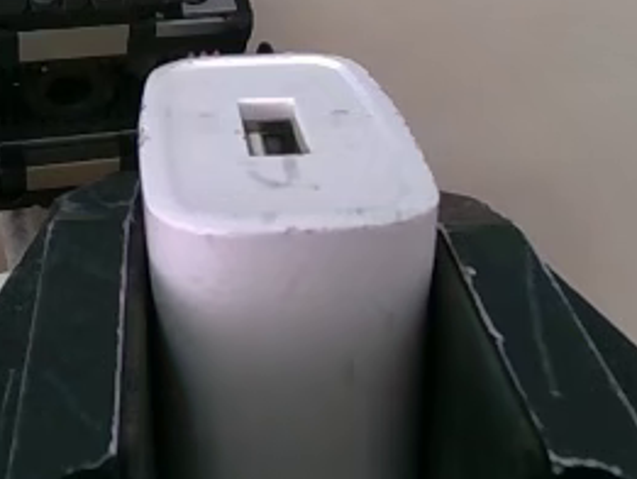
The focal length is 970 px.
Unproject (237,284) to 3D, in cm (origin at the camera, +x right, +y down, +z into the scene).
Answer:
(-0.6, 0.3, 7.0)

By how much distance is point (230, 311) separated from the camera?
7.2 cm

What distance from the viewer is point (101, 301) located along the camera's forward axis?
7.0cm

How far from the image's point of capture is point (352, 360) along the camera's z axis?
7.5 centimetres

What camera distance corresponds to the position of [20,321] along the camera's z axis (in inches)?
2.66

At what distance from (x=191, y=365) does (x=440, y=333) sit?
0.019m

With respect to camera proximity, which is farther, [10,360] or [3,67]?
[3,67]

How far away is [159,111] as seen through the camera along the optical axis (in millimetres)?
81

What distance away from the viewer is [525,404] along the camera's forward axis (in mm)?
66

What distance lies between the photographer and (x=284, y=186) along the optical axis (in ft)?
0.240

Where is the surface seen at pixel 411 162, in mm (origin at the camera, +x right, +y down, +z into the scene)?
(7, -6, 77)

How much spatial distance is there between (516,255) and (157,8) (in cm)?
9.8

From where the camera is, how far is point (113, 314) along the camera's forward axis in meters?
0.069

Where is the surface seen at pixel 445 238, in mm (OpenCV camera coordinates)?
(10, 0, 79)

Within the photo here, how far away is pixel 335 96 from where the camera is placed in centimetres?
8.5

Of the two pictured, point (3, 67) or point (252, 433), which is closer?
point (252, 433)

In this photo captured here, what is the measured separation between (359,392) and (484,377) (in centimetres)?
1.1

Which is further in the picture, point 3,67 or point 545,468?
point 3,67

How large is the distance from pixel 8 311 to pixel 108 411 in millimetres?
13
